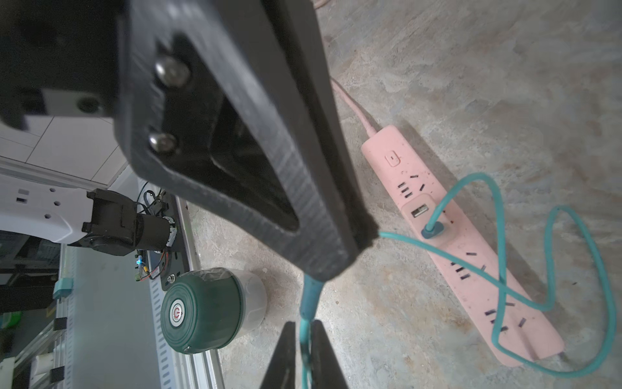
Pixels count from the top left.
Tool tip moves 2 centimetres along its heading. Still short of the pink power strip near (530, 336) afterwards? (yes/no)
Yes
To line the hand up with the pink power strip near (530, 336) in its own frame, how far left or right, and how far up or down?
You'd move 176 millimetres to the right and 71 millimetres down.
